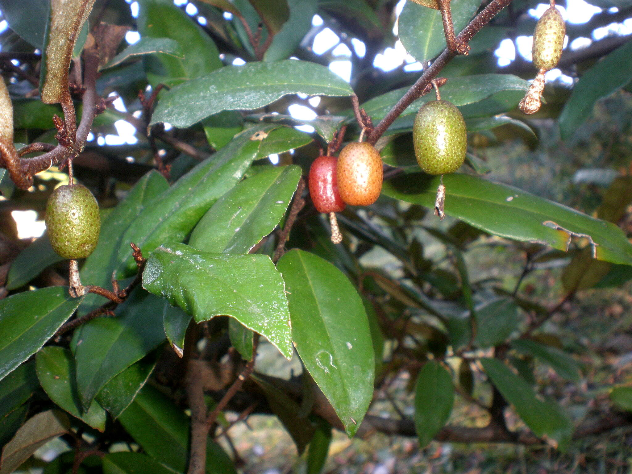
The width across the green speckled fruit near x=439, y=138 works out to 1.3 cm.
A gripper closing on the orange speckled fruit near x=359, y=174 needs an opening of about 1.2 cm.
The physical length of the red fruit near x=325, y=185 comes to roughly 1.6 cm.
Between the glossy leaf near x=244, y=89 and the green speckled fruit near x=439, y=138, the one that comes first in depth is the green speckled fruit.
